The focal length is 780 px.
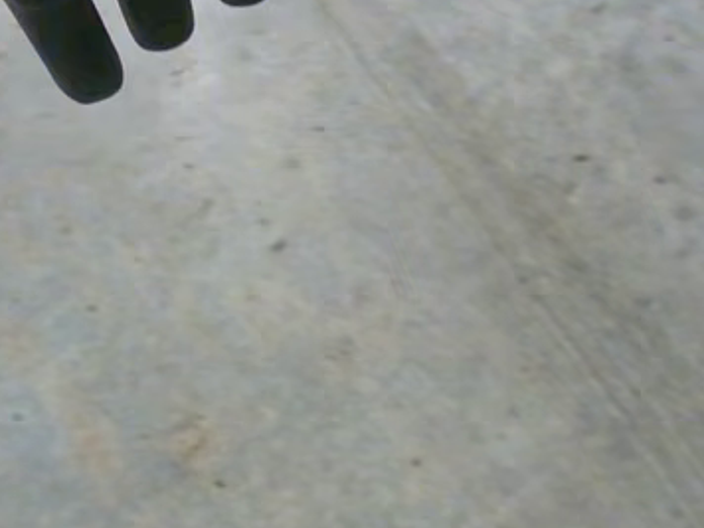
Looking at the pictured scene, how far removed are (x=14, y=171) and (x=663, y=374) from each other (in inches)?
18.45

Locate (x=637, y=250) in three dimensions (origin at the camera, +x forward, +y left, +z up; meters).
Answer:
(0.515, -0.193, 0.009)

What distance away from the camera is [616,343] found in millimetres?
497

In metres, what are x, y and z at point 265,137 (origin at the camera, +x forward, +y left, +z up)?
(0.560, 0.061, 0.090)

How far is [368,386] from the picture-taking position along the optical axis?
0.500 meters

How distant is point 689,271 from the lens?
1.667ft

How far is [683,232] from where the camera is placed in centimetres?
51.7

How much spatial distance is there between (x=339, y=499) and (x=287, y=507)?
32 mm

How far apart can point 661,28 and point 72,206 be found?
44.7cm

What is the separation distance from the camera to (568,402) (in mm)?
488

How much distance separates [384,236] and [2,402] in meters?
0.273

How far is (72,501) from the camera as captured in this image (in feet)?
1.613

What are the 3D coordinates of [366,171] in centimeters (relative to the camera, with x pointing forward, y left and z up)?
(54.7, -1.1, 6.5)

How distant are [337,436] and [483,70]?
282mm

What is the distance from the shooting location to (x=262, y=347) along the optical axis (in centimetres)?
51.4

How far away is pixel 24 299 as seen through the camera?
53.5cm

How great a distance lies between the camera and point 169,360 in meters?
0.515

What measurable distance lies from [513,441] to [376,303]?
125mm
